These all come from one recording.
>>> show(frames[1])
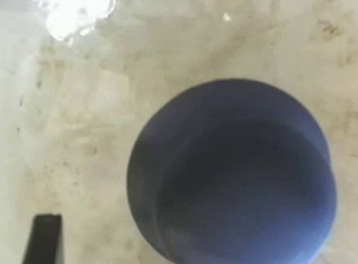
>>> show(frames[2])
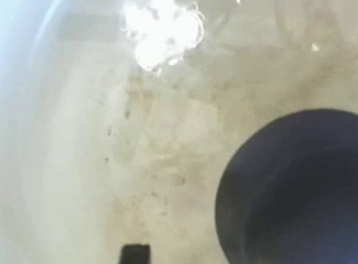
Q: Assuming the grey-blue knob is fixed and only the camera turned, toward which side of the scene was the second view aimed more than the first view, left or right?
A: Left
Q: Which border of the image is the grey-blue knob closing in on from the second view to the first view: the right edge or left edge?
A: Left edge
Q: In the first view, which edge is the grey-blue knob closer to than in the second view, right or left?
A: Left
